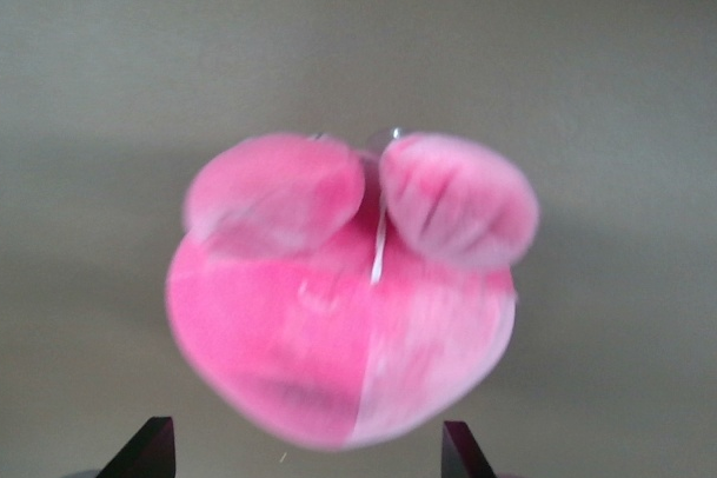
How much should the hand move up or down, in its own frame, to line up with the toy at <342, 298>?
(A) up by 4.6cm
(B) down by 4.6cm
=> (A)
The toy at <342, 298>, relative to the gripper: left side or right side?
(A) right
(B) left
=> (A)
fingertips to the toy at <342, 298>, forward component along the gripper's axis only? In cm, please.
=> 1.4cm.
